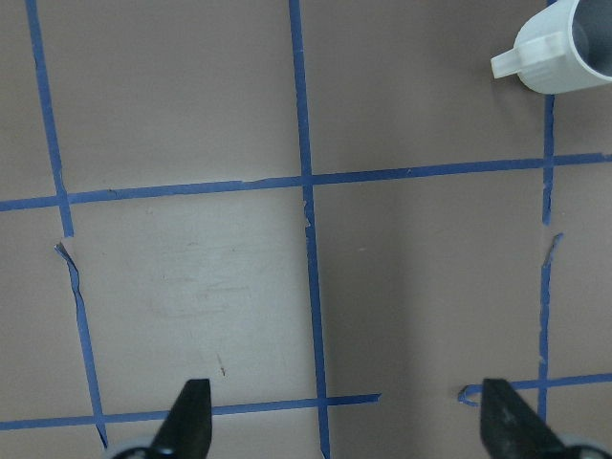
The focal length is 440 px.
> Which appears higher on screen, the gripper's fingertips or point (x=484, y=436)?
the gripper's fingertips
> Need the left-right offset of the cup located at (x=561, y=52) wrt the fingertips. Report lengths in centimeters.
17.9 centimeters to the right
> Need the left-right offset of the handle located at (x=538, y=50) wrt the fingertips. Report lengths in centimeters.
16.5 centimeters to the right
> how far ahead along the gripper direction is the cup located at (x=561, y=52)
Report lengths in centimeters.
19.9 centimeters
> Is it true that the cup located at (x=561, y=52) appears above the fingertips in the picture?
yes
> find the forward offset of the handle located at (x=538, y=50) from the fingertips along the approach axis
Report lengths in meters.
0.205 meters
